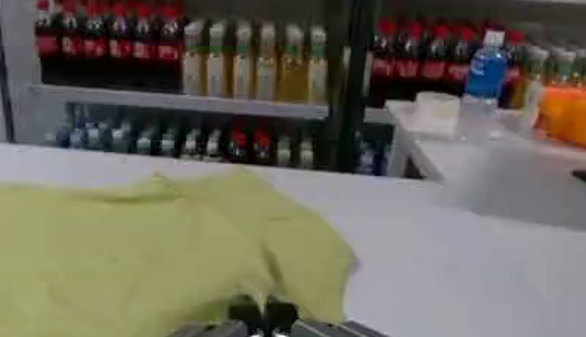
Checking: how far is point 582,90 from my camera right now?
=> approximately 112 centimeters
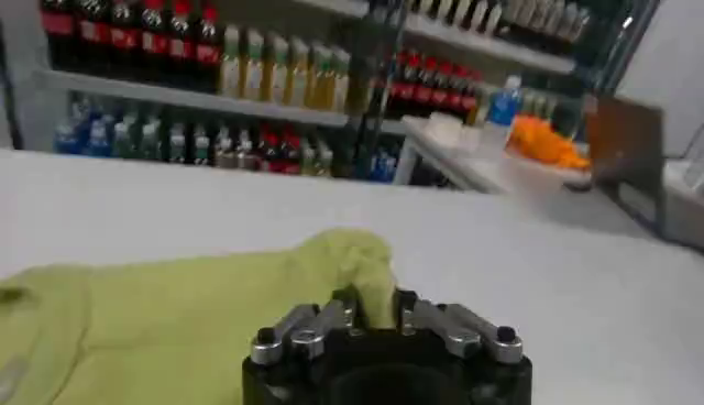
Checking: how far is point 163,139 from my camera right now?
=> approximately 119 centimeters
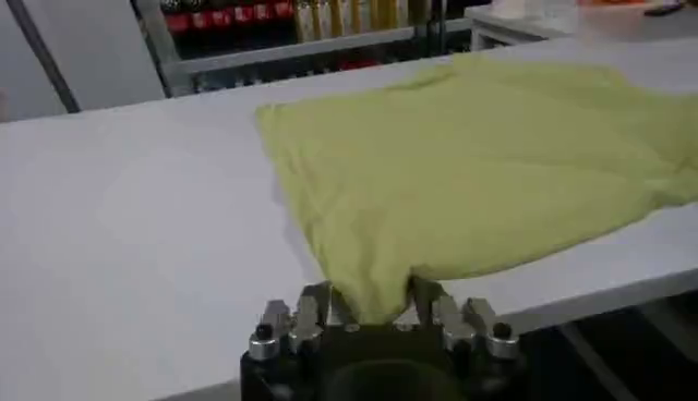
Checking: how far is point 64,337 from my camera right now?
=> approximately 23 centimeters
